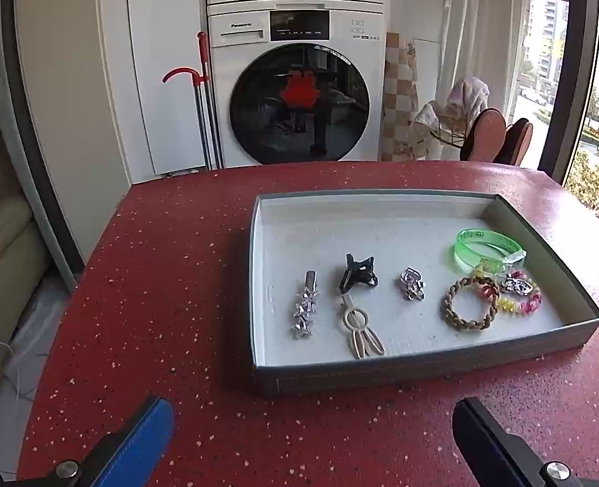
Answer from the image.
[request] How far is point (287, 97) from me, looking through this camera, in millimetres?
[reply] approx. 1068 millimetres
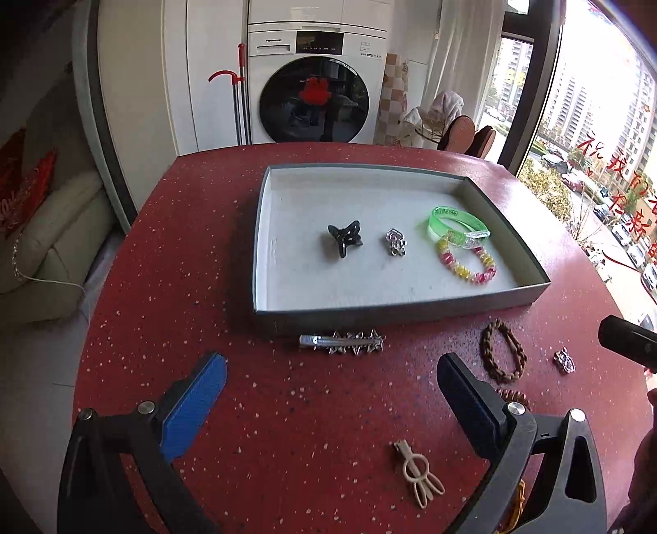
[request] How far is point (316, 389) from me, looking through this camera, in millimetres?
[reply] approx. 160 millimetres
